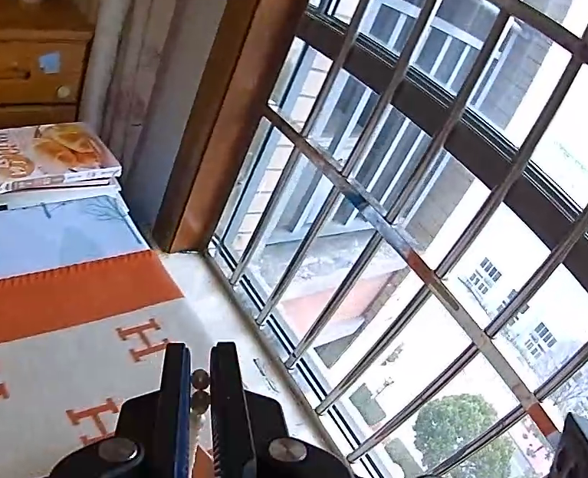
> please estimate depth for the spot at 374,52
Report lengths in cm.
Maybe 72.2 cm.
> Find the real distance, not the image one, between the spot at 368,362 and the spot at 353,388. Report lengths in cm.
approx 7.6 cm
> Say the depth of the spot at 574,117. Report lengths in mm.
The depth is 513 mm.
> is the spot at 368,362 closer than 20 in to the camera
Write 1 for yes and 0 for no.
0
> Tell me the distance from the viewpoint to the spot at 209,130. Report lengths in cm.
89.2 cm, roughly.
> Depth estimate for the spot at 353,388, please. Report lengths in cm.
Its depth is about 83.4 cm.
